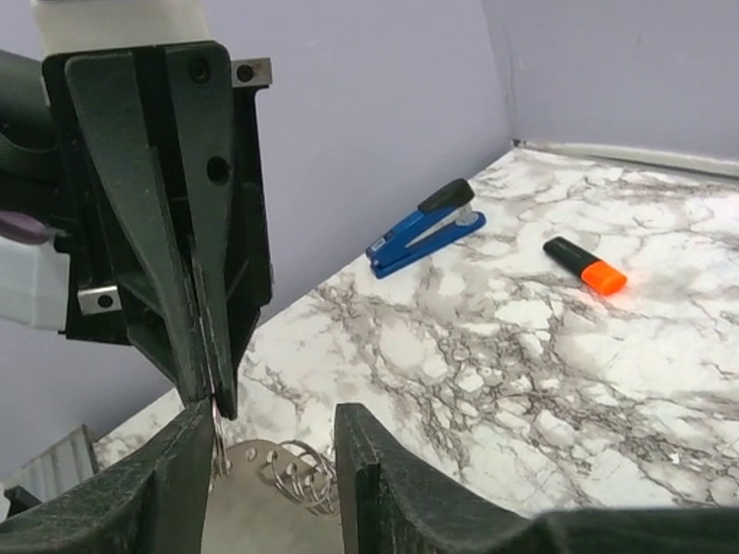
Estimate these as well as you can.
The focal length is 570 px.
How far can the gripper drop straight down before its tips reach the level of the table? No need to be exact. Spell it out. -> Twenty-nine centimetres.
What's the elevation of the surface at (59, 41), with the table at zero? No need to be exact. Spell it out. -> Thirty-nine centimetres.
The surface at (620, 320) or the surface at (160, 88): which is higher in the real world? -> The surface at (160, 88).
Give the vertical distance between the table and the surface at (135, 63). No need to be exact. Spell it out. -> Thirty-seven centimetres.
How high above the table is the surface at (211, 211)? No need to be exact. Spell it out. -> Thirty-three centimetres.
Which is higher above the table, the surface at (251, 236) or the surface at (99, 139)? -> The surface at (99, 139).
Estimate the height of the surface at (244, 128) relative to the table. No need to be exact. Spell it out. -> Thirty-three centimetres.
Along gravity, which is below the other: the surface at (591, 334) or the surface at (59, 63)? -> The surface at (591, 334).
